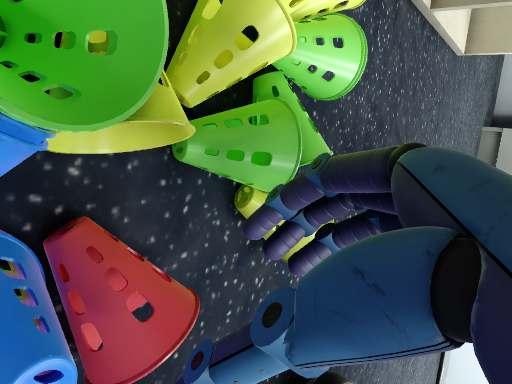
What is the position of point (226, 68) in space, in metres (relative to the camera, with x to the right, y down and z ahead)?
(-0.019, -0.079, 0.244)

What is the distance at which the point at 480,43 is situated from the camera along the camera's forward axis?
0.97 metres

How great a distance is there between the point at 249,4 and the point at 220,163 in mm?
102

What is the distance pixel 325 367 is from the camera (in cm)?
11.0

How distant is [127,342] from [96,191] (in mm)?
91

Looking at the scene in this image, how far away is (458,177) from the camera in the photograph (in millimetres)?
97

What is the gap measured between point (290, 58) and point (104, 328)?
0.763ft

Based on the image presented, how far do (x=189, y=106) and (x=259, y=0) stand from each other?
7.9 cm

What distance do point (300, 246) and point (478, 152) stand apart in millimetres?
1737

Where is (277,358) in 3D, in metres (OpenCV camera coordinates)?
(0.006, 0.050, 0.114)

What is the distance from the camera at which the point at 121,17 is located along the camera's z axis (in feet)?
0.50

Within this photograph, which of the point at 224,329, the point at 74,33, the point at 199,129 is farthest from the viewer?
the point at 224,329

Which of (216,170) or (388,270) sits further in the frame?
(216,170)

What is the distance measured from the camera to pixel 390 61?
0.61 meters

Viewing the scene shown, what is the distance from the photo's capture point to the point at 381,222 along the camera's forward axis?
0.19 metres

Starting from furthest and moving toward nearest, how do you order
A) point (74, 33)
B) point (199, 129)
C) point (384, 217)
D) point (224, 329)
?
point (224, 329), point (199, 129), point (384, 217), point (74, 33)

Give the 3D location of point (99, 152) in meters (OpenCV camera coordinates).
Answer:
(-0.093, -0.023, 0.227)

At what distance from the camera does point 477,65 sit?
1320 millimetres

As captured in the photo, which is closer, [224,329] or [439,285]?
[439,285]

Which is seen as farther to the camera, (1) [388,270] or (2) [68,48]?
(2) [68,48]

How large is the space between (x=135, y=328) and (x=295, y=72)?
0.758 ft

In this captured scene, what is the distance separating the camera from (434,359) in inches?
70.29

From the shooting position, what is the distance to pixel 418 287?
80 millimetres
